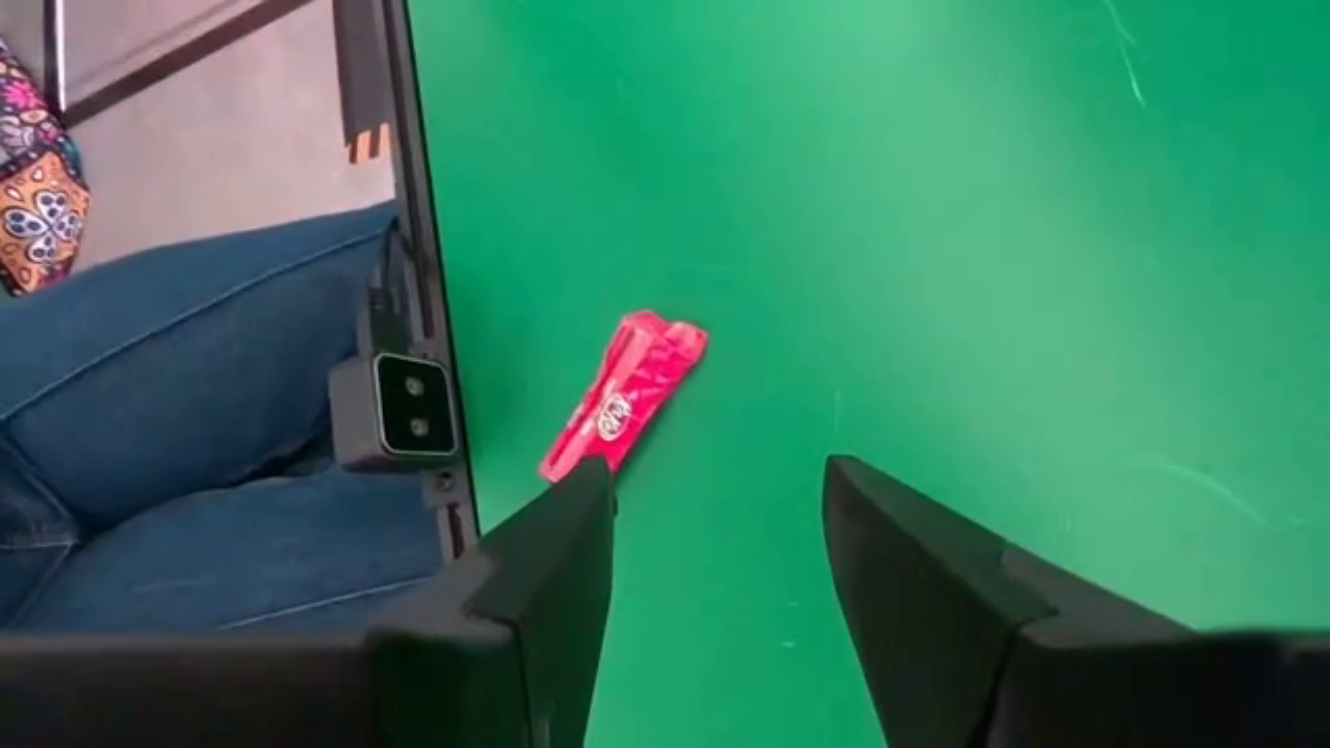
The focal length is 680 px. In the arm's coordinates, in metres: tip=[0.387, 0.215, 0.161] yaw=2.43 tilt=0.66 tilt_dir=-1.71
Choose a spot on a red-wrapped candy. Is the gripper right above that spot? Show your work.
Red-wrapped candy: at (657, 345)
Going straight down, the gripper lands at: (853, 494)
Offset right in the picture ≈ -0.070 m
Offset up in the picture ≈ 0.058 m
Picture right, in the arm's axes = (cos(yaw), sin(yaw)) = (cos(2.43), sin(2.43)) = (-0.757, 0.653)
Picture up, in the arm's axes = (-sin(yaw), cos(yaw)) = (-0.653, -0.757)
Move = offset right · picture right + offset up · picture up = -0.070 · (-0.757, 0.653) + 0.058 · (-0.653, -0.757) = (0.015, -0.090) m
Target = tip + move = (0.387, 0.215) + (0.015, -0.090) = (0.402, 0.125) m
Distance to move = √(0.015² + (-0.090)²) = 0.091 m
Lined up (within 0.02 m)? 0.091 ≥ 0.02, so no
